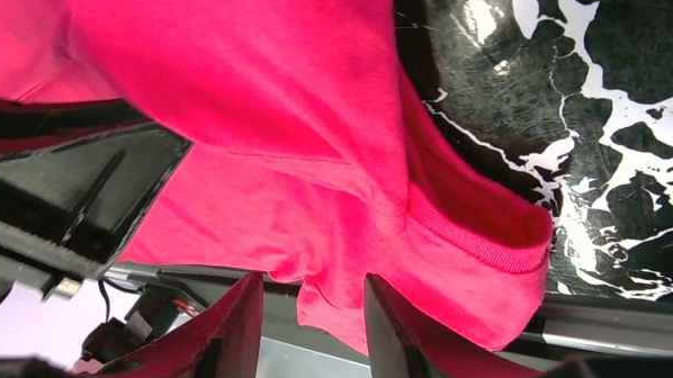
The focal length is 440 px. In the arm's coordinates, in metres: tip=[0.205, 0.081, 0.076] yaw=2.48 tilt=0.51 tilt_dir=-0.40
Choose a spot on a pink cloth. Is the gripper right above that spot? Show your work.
Pink cloth: pixel (321, 178)
Spot straight below the gripper: (367, 186)
Offset right in the image ≈ -0.025 m
Offset up in the image ≈ -0.021 m
Image right, in the arm's axes = (cos(yaw), sin(yaw)) = (cos(2.48), sin(2.48)) = (-0.789, 0.614)
Image up, in the arm's axes = (-sin(yaw), cos(yaw)) = (-0.614, -0.789)
Move = offset right × image right + offset up × image up = -0.025 × (-0.789, 0.614) + (-0.021) × (-0.614, -0.789) = (0.033, 0.001) m
New position = tip + move = (0.205, 0.081) + (0.033, 0.001) = (0.238, 0.082) m
Distance to move = √(0.033² + 0.001²) = 0.033 m
Lined up (within 0.02 m)? 0.033 ≥ 0.02, so no
